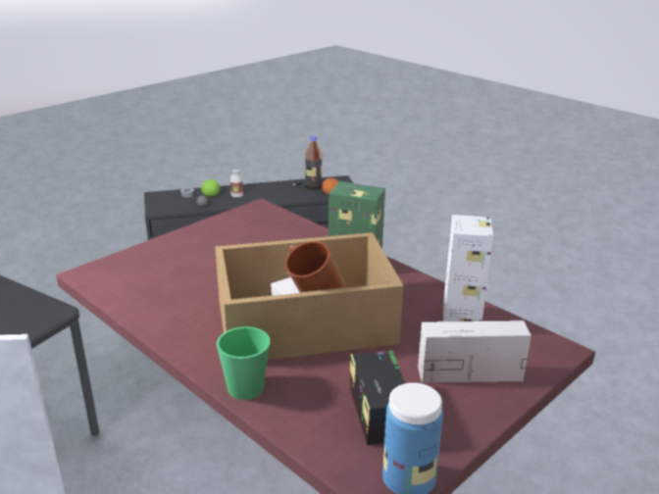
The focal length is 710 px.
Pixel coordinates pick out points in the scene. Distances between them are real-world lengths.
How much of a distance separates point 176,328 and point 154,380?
129.6cm

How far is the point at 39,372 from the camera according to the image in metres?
2.523

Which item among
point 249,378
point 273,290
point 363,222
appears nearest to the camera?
point 249,378

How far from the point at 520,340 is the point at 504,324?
3.6 cm

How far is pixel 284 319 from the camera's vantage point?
1.173m

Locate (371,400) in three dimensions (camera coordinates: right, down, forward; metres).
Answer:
(0.060, 0.220, 1.013)

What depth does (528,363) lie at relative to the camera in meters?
1.204

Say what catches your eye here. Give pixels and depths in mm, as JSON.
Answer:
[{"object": "jar", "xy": [412, 439], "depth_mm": 890}, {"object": "mug", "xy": [310, 263], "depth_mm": 1244}, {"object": "box", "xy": [468, 269], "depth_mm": 1218}]

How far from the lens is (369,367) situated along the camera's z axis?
1.080m

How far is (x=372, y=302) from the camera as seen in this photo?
1.195 meters

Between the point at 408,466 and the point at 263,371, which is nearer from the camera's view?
the point at 408,466

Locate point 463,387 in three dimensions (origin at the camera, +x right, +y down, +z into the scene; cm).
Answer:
(21.7, 22.8, 114.6)

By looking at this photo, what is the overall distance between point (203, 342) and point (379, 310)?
31.5cm

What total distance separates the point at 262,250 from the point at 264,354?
0.936 ft

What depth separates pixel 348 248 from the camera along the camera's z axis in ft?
4.448

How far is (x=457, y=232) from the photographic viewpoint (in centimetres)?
119.1

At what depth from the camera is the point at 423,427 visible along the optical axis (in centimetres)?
88.3

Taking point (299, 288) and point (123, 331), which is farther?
point (123, 331)
